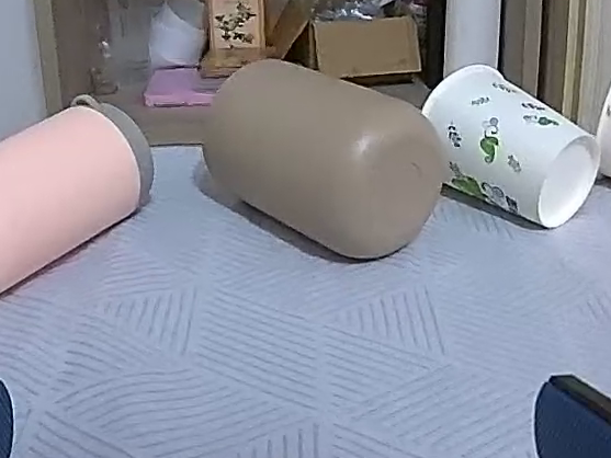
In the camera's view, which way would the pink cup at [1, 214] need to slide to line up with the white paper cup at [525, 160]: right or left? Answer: right
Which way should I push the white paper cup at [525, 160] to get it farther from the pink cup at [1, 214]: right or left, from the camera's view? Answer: right
